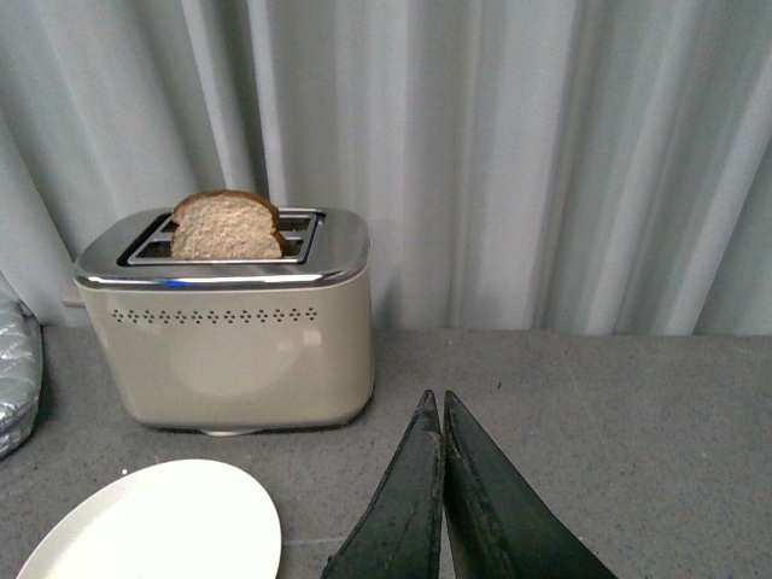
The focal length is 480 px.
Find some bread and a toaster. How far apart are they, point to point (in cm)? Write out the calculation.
Bread: at (223, 223), depth ≈ 41.4 cm
Toaster: at (223, 346), depth ≈ 40.6 cm
Offset in the image plane ≈ 10.5 cm
Depth offset = 41.4 - 40.6 = 0.8 cm
Total distance = √(offset in the image plane² + depth offset²) = √(10.5² + 0.8²) = 10.5 cm
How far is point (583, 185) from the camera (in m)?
0.565
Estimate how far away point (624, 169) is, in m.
0.523
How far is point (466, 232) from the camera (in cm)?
60.8
